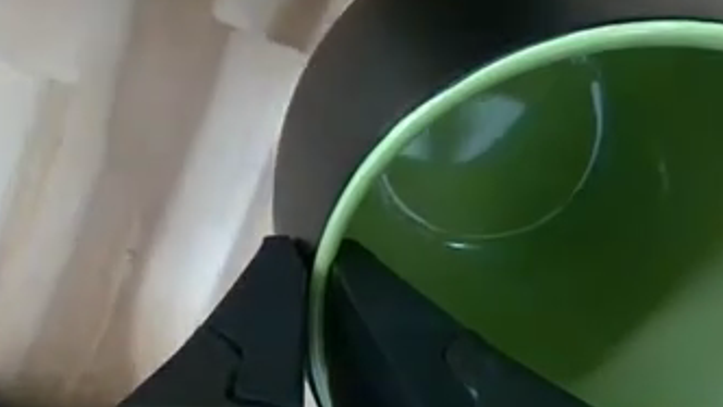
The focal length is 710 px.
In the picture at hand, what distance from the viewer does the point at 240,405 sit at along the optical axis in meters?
0.06

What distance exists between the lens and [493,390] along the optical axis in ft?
0.22

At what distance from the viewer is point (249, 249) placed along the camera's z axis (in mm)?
324

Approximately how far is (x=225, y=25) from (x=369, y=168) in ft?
0.71

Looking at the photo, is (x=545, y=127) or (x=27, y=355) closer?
(x=545, y=127)

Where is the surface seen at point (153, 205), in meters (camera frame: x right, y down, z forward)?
(-0.094, 0.001, 0.310)

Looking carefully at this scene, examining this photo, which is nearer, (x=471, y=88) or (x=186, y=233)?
(x=471, y=88)

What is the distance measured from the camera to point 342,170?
96 millimetres

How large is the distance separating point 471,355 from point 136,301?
28.0 cm

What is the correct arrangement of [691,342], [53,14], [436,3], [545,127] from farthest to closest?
[53,14], [545,127], [691,342], [436,3]

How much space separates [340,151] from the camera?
0.10 m

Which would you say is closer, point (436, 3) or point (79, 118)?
point (436, 3)

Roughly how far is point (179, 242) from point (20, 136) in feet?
0.28

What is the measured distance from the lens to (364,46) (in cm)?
11.4

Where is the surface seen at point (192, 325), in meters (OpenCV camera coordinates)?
(-0.081, 0.058, 0.334)

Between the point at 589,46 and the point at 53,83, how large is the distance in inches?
9.97

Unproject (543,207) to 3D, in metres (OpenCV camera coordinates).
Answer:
(0.042, 0.001, 0.177)

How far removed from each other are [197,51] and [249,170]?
0.189 feet

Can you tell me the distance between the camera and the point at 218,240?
321 millimetres

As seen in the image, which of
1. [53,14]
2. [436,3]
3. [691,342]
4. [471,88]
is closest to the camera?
[471,88]

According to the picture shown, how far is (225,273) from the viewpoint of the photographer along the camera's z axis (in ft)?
1.07

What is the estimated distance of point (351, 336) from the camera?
8.4 centimetres

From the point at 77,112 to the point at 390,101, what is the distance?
0.762ft
